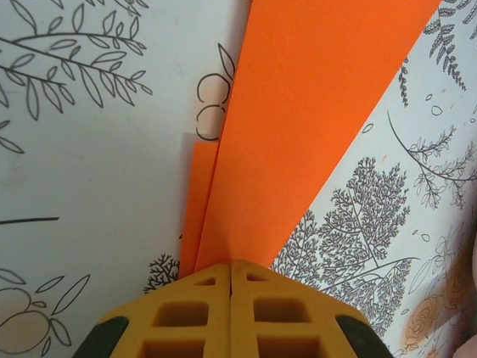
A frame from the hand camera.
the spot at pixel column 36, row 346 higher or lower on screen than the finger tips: lower
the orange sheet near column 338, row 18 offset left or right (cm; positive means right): 3
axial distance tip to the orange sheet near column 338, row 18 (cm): 3
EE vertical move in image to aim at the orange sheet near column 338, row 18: up
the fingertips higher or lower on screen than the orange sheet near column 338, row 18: lower
